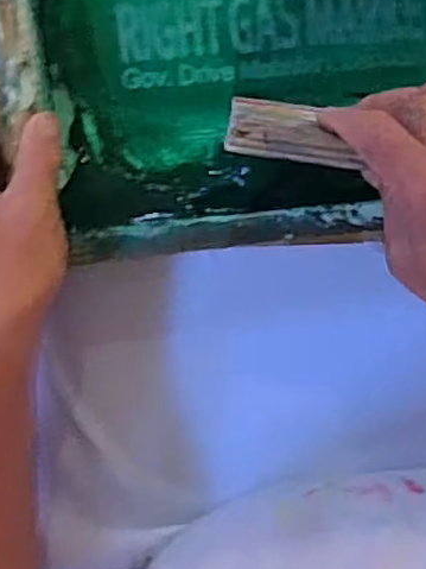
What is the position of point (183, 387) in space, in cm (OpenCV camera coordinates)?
(-1.8, 6.7, 48.9)

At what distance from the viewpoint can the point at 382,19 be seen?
1.538ft

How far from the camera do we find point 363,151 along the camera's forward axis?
360 mm

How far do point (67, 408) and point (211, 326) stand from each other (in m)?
0.108

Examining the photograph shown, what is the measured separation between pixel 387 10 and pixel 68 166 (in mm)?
233

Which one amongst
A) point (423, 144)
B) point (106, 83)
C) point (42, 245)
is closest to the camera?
point (423, 144)

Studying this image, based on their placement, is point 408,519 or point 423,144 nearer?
point 423,144

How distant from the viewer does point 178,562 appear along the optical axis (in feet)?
1.270

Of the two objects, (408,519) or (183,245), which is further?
(183,245)

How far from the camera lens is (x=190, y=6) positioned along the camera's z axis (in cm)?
47.0

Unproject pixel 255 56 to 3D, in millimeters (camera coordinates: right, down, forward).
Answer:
(29, -151, 476)

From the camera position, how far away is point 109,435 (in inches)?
19.42

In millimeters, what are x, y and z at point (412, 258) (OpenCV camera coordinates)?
(99, -13, 356)

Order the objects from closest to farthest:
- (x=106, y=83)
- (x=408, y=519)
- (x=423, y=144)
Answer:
(x=423, y=144) < (x=408, y=519) < (x=106, y=83)

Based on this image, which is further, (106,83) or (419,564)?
(106,83)

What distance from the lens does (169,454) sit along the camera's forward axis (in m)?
0.489

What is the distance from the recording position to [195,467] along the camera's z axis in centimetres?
48.7

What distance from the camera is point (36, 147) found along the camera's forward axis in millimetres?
424

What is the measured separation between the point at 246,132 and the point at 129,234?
0.108 meters

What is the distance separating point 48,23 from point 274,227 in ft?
0.650

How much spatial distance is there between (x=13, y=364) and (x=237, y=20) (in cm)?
25.5

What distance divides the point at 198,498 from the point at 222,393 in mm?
68

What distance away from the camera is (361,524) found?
38.4 centimetres
